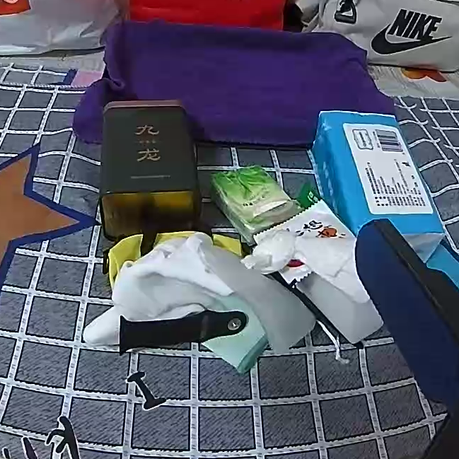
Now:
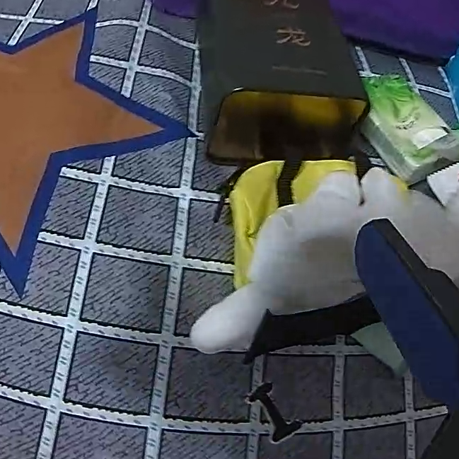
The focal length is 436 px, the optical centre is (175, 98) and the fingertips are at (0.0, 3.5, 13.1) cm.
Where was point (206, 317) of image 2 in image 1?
[89, 327]
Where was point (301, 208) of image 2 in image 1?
[140, 260]
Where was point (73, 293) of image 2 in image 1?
[22, 319]
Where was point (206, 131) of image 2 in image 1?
[102, 221]
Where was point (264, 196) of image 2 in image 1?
[130, 257]
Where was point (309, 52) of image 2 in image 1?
[158, 164]
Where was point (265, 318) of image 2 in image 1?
[121, 323]
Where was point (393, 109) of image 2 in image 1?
[244, 192]
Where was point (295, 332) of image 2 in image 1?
[145, 334]
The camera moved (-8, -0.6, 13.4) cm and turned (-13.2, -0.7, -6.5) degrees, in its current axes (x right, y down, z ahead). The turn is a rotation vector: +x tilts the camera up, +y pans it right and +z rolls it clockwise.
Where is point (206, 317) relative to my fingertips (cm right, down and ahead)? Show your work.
Same point in image 1: (89, 327)
Lens distortion: too large to triangulate
Depth ≈ 15.8 cm
Right of the camera ≈ 1.2 cm
Down from the camera ≈ 8.8 cm
Offset = (right, down, depth) − fingertips = (1.2, 8.8, 15.8) − (0.0, 3.5, 13.1) = (1.2, 5.3, 2.7) cm
Would the fingertips close on that exact spot? no
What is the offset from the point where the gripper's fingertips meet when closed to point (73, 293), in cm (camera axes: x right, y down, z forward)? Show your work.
Same point in image 1: (22, 319)
Lens distortion: too large to triangulate
Depth ≈ 18.2 cm
Right of the camera ≈ -4.6 cm
Down from the camera ≈ 9.0 cm
Offset = (right, down, depth) − fingertips = (-4.6, 9.0, 18.2) − (0.0, 3.5, 13.1) = (-4.6, 5.5, 5.1) cm
Would the fingertips close on that exact spot? no
